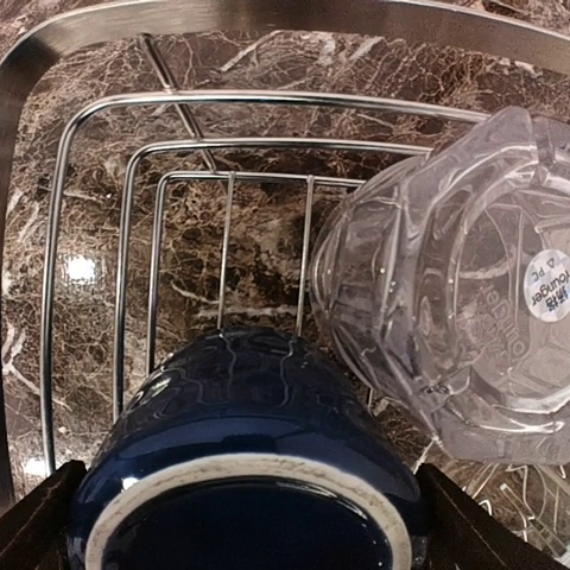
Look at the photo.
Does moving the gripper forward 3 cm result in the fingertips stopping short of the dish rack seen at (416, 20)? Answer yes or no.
no

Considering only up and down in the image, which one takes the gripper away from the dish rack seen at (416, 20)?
down

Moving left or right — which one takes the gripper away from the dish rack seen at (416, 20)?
left

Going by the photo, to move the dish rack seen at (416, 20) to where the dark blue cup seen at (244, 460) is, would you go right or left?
left

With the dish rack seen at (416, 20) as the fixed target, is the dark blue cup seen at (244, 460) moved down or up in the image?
up

